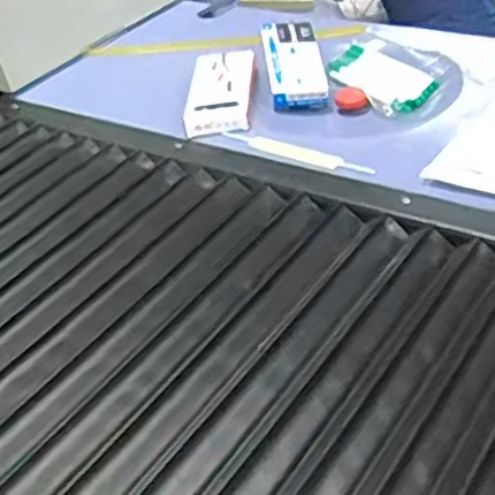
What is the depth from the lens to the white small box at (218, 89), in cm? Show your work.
Opposite edges: (218, 52), (218, 134)
Actual size parallel to the image plane ≈ 9.6 cm
Size in the image = 134 - 52 = 82 px
Focal length ≈ 770 px
Distance = focal length · actual size / size in the image = 770 · 9.6 / 82 = 90.1 cm
